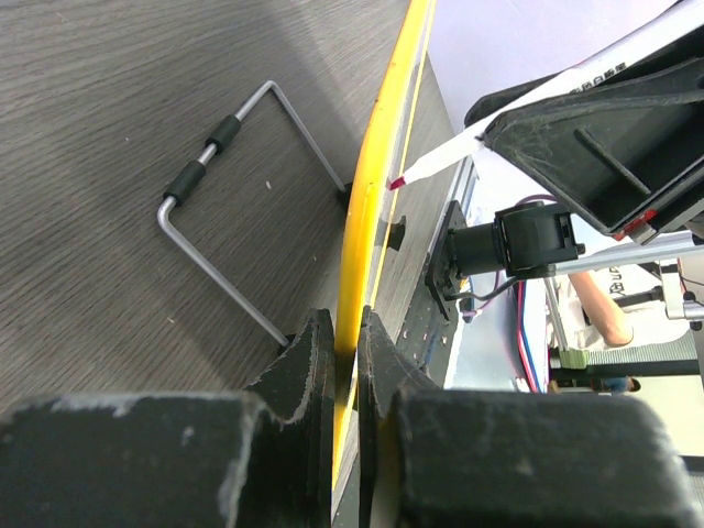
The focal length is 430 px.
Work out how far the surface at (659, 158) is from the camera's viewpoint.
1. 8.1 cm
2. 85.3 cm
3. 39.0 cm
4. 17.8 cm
4

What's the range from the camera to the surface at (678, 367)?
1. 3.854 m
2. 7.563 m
1

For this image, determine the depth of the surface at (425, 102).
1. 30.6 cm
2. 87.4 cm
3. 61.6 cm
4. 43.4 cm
3

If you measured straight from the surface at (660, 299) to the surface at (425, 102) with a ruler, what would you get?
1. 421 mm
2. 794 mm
2

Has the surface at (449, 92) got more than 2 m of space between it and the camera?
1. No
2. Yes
1

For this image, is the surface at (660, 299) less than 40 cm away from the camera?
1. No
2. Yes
1

